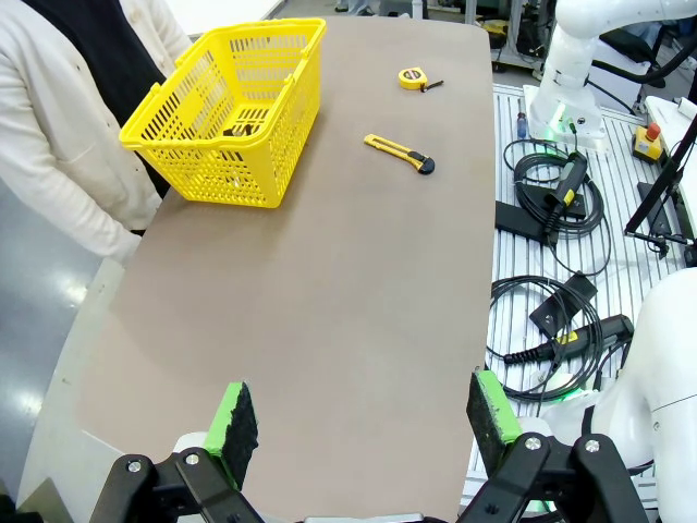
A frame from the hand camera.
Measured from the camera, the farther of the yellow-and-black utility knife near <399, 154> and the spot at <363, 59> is the spot at <363, 59>.
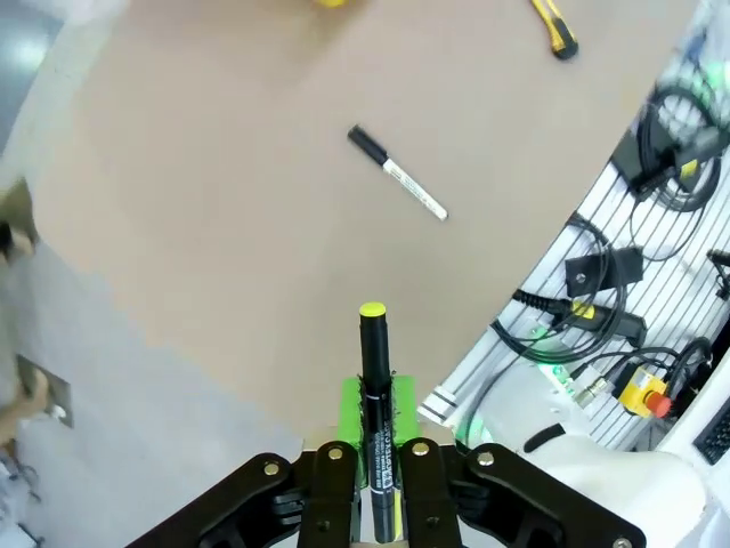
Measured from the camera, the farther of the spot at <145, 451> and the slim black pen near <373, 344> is the spot at <145, 451>.
